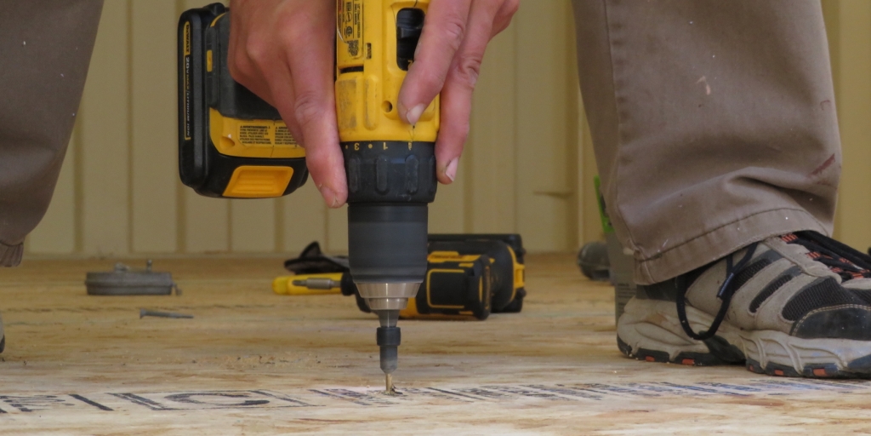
the black and yellow power tool at (443, 286) z distance from camera (feet) = 5.5
the black rubber grip at (390, 172) depth from viewpoint (feet) = 3.5
camera-nearest of the spot at (620, 53) and the drill bit = drill bit
the pant leg cuff at (724, 243) ↔ the black rubber grip at (390, 172) distance (feet) = 1.0
